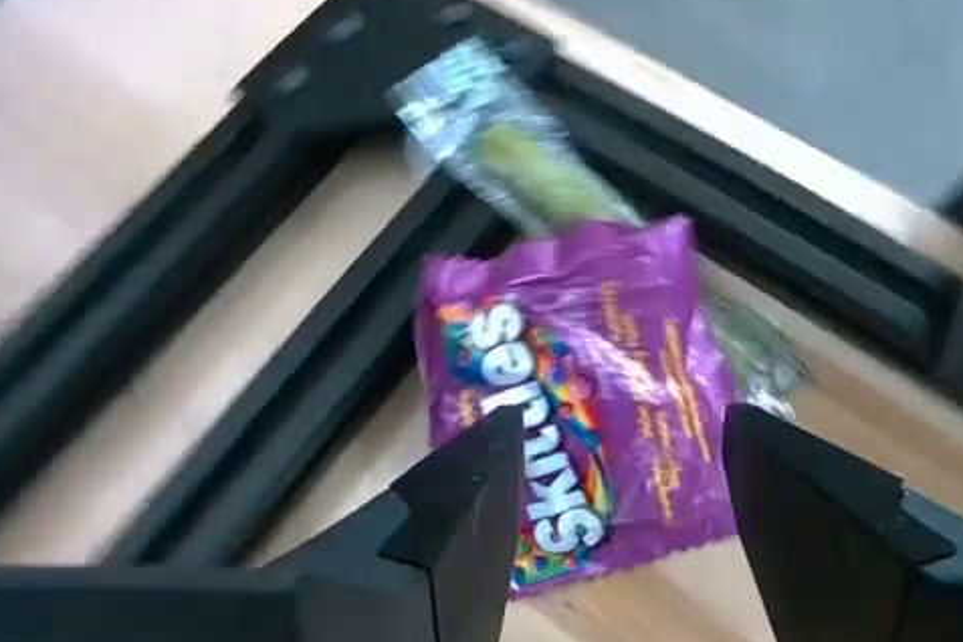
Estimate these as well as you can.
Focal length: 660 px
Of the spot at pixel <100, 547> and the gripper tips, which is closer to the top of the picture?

the gripper tips

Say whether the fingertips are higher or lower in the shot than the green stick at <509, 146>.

lower

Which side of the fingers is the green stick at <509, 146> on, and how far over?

1.0 in left

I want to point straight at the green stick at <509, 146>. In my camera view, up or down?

up

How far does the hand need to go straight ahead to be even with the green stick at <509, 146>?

2.4 in

